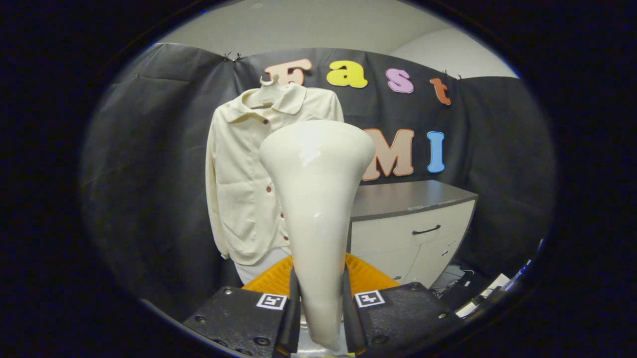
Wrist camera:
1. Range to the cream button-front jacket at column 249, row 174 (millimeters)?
386 millimeters.
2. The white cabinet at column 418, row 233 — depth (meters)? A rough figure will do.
0.38 meters.
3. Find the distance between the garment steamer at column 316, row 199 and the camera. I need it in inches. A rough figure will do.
4 inches.
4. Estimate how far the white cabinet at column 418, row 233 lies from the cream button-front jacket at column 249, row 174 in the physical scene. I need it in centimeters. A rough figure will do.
50 centimeters.
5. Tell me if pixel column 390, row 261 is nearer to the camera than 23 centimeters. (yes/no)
No.
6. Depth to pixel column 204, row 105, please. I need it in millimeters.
537 millimeters.
